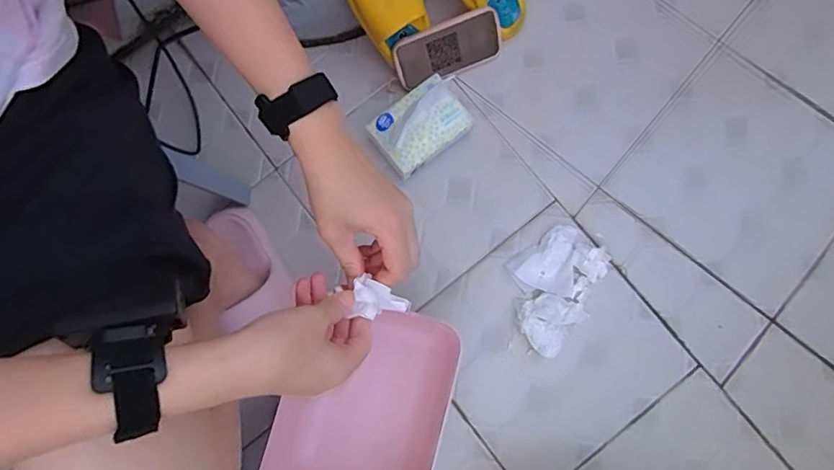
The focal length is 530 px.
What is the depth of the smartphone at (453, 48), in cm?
77.8
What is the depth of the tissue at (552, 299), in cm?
73.6
